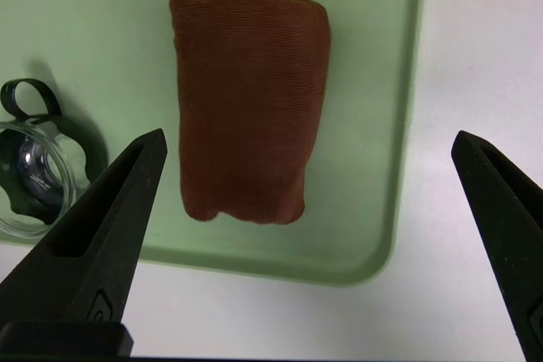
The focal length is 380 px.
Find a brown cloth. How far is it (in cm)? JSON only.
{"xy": [252, 40], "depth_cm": 17.5}
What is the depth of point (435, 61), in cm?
22.0
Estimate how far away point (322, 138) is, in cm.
24.1
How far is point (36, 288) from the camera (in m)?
0.065
